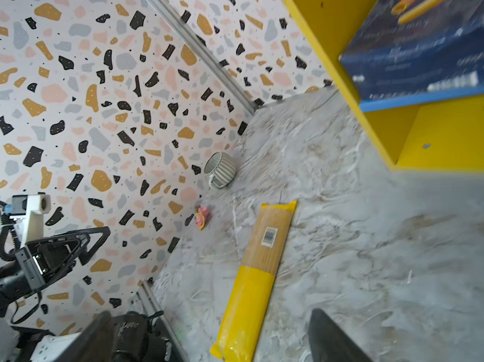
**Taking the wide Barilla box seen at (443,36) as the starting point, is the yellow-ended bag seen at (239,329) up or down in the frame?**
down

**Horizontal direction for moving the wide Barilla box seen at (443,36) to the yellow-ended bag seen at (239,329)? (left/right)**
left

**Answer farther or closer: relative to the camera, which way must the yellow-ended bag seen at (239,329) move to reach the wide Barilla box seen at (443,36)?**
closer

